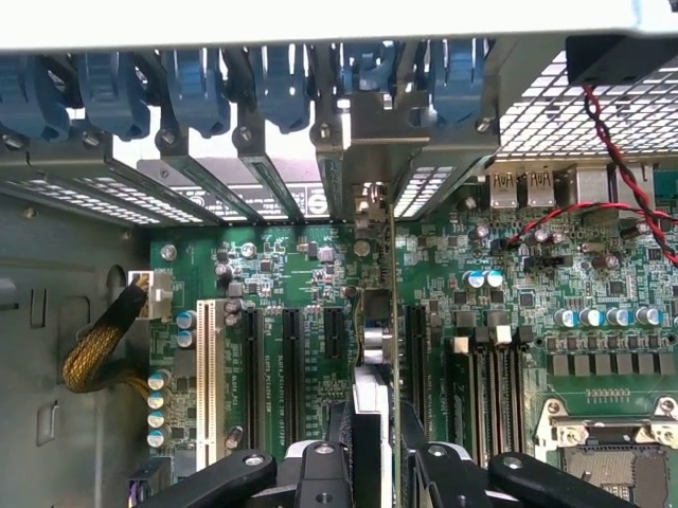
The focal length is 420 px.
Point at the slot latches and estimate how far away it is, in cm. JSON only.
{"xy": [200, 86], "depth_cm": 9.4}
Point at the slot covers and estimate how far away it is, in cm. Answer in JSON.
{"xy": [75, 196], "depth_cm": 14.3}
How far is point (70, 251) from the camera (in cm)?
16.7
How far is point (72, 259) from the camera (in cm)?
16.8
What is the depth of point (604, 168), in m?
0.187
